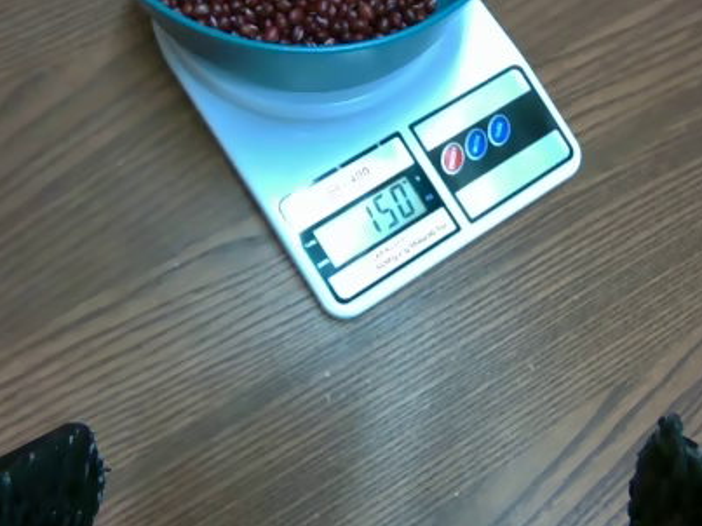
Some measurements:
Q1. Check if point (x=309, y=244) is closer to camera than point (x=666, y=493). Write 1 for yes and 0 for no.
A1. 0

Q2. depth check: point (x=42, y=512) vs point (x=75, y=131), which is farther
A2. point (x=75, y=131)

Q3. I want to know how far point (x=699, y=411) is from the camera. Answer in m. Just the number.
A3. 0.270

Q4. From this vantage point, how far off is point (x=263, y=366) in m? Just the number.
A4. 0.263

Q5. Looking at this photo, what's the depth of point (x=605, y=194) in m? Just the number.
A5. 0.291

